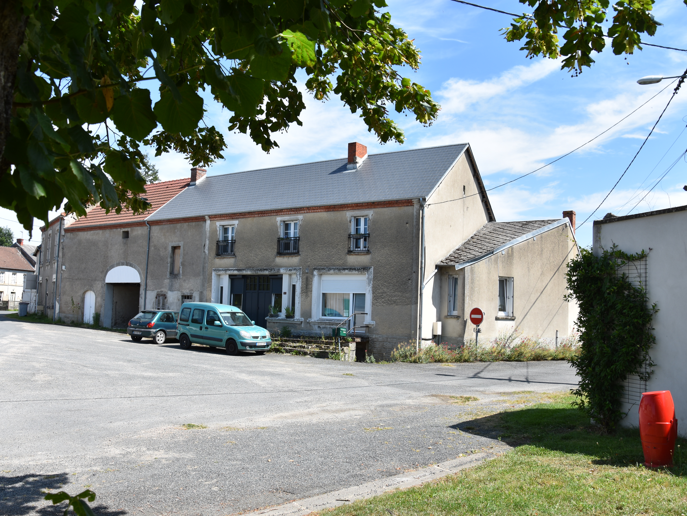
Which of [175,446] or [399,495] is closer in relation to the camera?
[399,495]

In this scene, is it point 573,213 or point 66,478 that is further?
point 573,213

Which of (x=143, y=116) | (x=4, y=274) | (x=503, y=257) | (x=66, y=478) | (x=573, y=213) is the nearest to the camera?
(x=143, y=116)

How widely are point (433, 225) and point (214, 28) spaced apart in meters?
19.3

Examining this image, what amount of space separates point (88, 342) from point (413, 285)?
1254 centimetres

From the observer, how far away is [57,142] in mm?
2098

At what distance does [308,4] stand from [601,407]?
730cm

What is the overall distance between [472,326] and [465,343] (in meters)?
0.73

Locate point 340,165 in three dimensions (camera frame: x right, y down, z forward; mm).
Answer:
(-146, -4413, 27114)

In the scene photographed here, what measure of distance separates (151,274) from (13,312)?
30641mm

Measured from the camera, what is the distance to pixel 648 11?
5264mm

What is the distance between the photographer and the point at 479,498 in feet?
16.4

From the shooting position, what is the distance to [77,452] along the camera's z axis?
21.8ft

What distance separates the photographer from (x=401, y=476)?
607 centimetres

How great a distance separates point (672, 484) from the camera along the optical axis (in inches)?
213

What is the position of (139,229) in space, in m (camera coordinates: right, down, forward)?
(-11.04, -1.53, 30.35)

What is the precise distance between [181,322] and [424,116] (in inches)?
712

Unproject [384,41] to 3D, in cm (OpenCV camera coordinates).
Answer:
(42, -225, 590)

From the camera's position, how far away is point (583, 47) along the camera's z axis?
540cm

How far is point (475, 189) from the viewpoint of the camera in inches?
1031

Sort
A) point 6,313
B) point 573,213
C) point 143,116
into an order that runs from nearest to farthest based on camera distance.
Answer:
point 143,116 → point 573,213 → point 6,313

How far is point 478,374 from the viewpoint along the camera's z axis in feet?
55.7

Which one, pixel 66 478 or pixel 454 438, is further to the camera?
pixel 454 438
